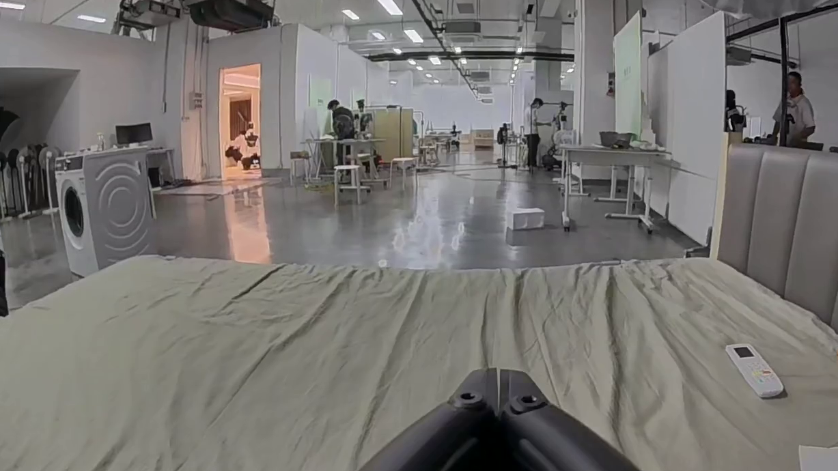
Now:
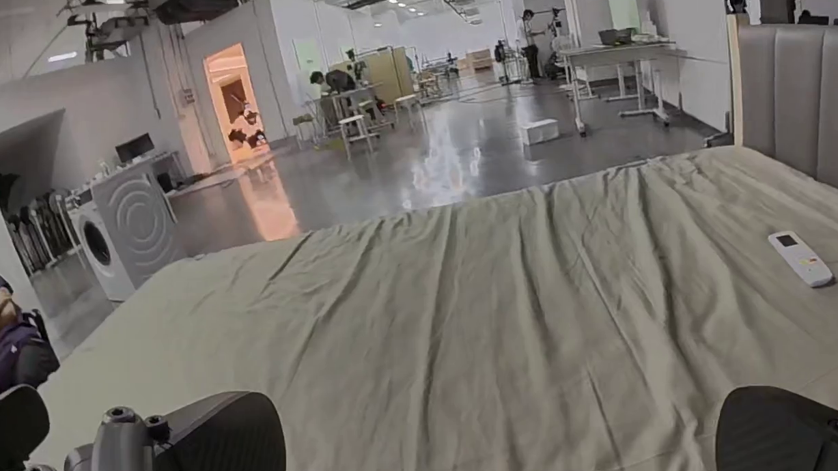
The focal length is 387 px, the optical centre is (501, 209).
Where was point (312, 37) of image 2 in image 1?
[328, 78]
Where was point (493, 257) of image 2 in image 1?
[454, 325]
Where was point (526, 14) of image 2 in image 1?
[536, 103]
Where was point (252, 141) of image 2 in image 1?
[246, 163]
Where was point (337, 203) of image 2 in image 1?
[313, 245]
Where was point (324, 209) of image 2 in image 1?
[300, 248]
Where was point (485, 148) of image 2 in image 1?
[469, 225]
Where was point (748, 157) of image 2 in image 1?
[720, 270]
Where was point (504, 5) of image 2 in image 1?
[516, 89]
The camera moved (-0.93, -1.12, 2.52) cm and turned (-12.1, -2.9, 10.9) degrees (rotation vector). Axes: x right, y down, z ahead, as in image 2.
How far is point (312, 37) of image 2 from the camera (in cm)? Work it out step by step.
Match in image 1: (328, 78)
Lens distortion: too large to triangulate
Depth ≈ 673.5 cm
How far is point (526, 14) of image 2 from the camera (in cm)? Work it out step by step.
Match in image 1: (536, 103)
Lens distortion: too large to triangulate
Depth ≈ 650.5 cm
